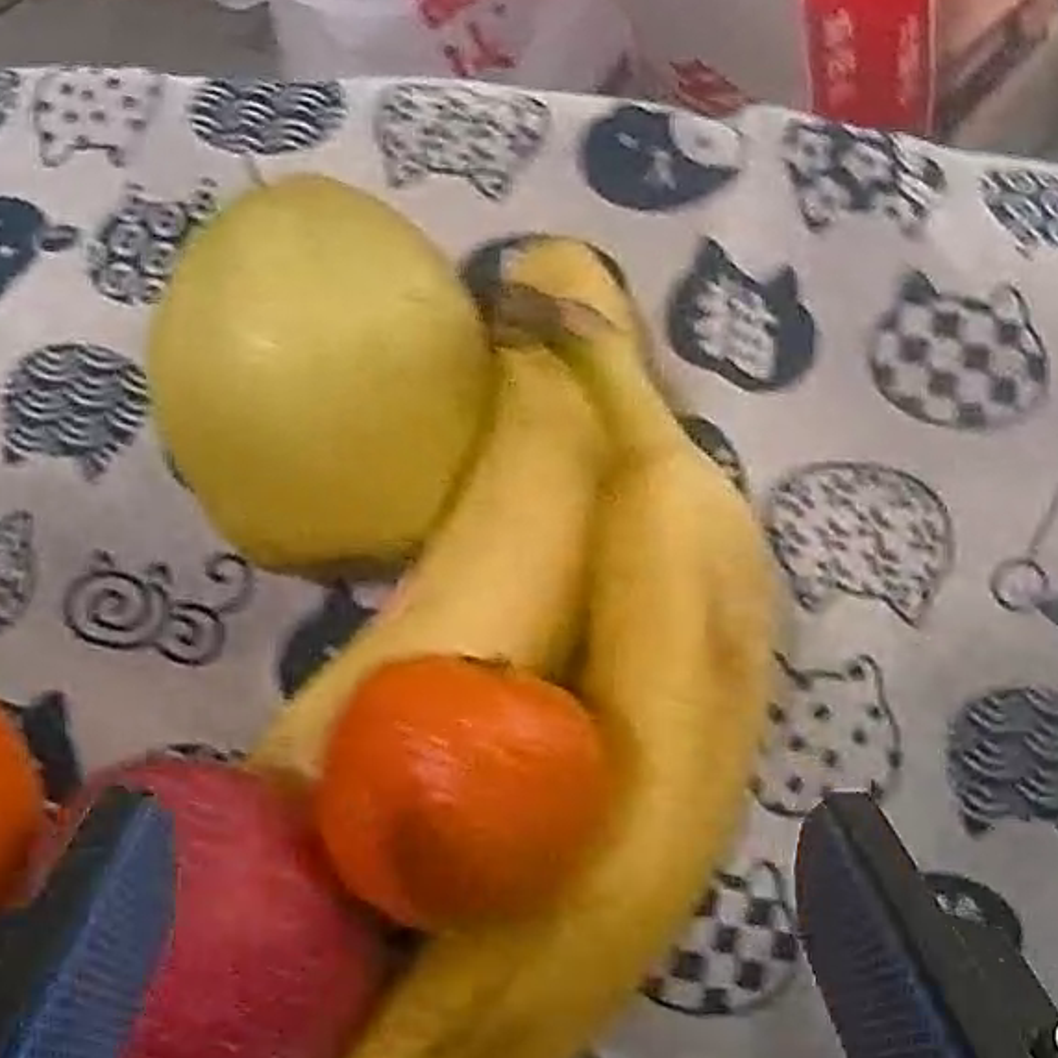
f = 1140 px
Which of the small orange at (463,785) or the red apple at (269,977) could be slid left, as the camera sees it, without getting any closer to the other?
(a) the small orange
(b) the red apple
(b) the red apple
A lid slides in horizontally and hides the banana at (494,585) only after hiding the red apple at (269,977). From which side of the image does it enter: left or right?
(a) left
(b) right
(a) left
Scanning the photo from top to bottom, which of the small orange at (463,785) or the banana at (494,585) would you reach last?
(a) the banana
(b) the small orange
(b) the small orange
